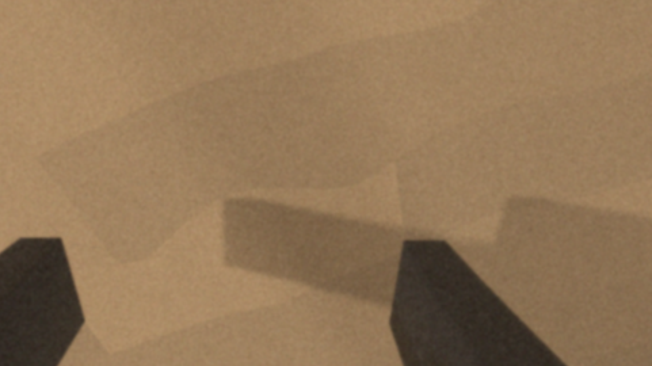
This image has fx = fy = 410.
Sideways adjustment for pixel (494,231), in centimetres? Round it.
right by 8

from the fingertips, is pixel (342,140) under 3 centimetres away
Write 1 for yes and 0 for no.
0

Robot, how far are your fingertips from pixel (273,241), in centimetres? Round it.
4

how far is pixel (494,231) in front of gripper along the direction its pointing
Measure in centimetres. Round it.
4

